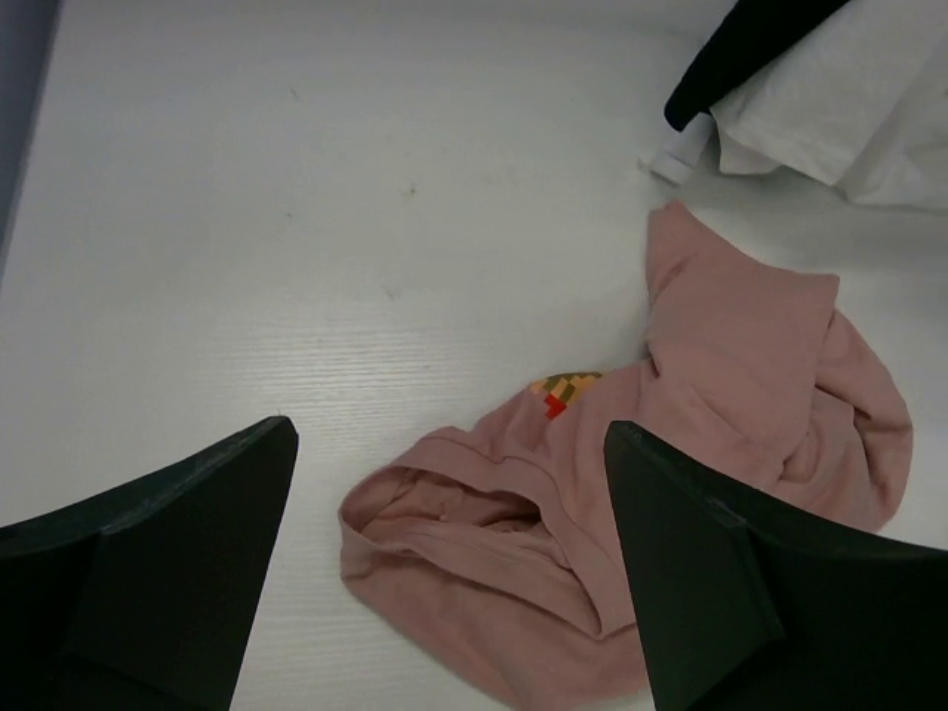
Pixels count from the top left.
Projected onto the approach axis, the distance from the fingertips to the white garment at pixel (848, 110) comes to 26.5 cm.
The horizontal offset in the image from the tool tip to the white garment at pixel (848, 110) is 23.8 cm right.
